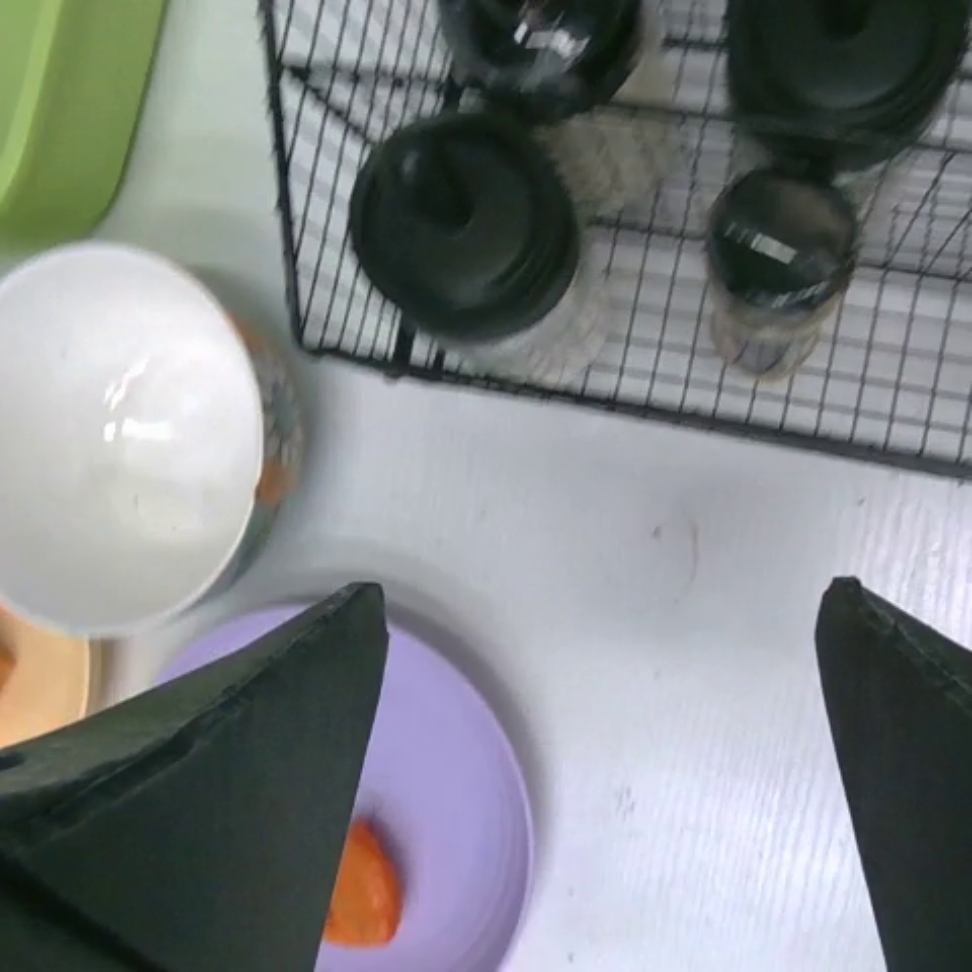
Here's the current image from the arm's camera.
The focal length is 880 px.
A vertical line starts at the photo's centre and slides sideways. To reach a side edge without ever crossing the bowl located at (116, 434), which way should it slide, right or left? Answer: Right.
Say someone nudges the bowl located at (116, 434) straight away from the middle of the picture. Would it slide left or right? Answer: Left.
